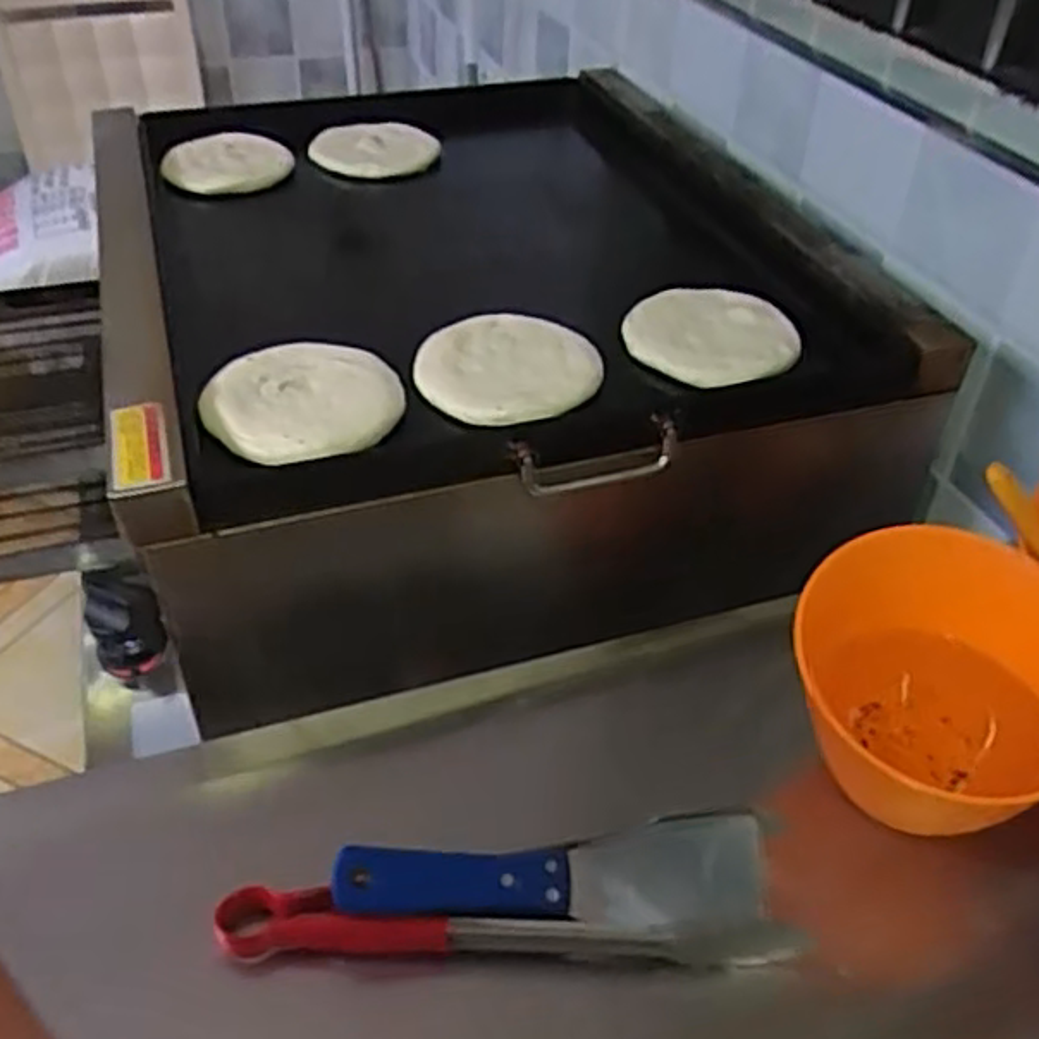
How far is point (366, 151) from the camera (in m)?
1.03
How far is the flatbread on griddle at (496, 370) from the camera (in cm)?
71.2
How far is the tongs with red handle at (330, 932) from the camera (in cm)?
52.4
